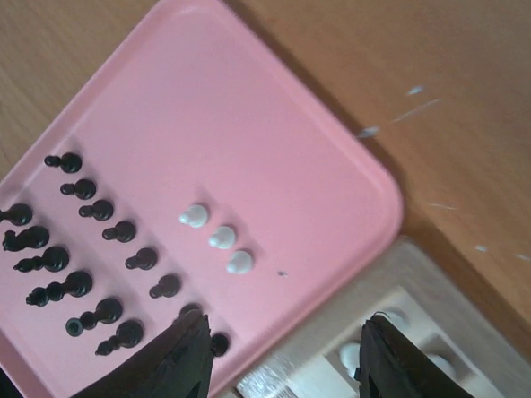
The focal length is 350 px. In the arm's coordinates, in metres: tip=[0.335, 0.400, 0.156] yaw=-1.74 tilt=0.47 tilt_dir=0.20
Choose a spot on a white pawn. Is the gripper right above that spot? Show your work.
White pawn: pixel (195, 217)
Where the gripper would land: (328, 258)
Gap right in the image ≈ -0.088 m
Gap up in the image ≈ 0.026 m
Image right, in the arm's axes = (cos(yaw), sin(yaw)) = (cos(-1.74), sin(-1.74)) = (-0.168, -0.986)
Image up, in the arm's axes = (-sin(yaw), cos(yaw)) = (0.986, -0.168)
Move = gap right × image right + gap up × image up = -0.088 × (-0.168, -0.986) + 0.026 × (0.986, -0.168) = (0.040, 0.082) m
Target = tip + move = (0.335, 0.400) + (0.040, 0.082) = (0.375, 0.482) m
Length of the move = √(0.040² + 0.082²) = 0.091 m
Lined up (within 0.02 m)? 0.091 ≥ 0.02, so no
